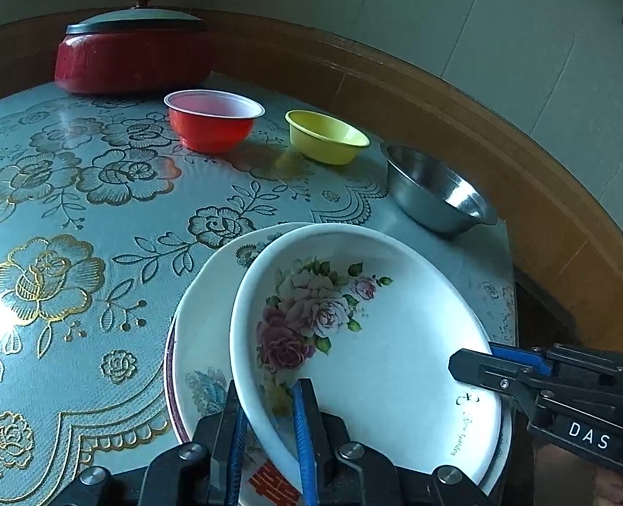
[request] Identify whichever of the red bowl at column 214, row 120 and the rose plate at column 355, row 316 lies farther from the camera.
[reply] red bowl
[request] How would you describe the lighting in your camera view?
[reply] Dim and uneven, with some glare
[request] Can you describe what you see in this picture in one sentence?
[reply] Black gripper jaws are at a stack of floral white dishes on a table with a flower-patterned cover, with several bowls and a lidded red pot behind them.
[request] Is the table at column 10, row 201 at a shallower depth than point column 40, row 88?
[reply] Yep
[request] Quick sanity check: point column 149, row 487 more than 3.3 cm out from the camera?
[reply] Yep
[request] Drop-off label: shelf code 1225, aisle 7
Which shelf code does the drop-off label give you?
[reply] 1225
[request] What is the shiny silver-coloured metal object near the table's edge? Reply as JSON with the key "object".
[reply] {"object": "metal bowl"}
